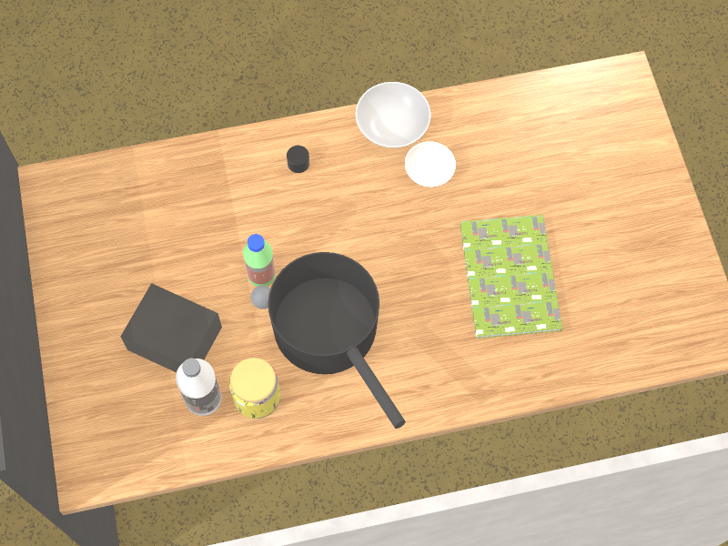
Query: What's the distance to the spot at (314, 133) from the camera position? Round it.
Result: 8 feet
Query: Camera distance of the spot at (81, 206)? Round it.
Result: 8 feet
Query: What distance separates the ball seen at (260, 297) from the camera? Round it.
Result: 7 feet
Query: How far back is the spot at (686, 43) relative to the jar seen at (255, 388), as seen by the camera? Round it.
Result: 4 feet
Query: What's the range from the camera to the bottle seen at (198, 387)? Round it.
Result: 7 feet
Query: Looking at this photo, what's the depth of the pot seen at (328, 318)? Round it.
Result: 7 feet
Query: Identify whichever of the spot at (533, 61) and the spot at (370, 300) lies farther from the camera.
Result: The spot at (533, 61)
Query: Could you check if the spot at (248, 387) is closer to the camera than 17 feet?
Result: Yes
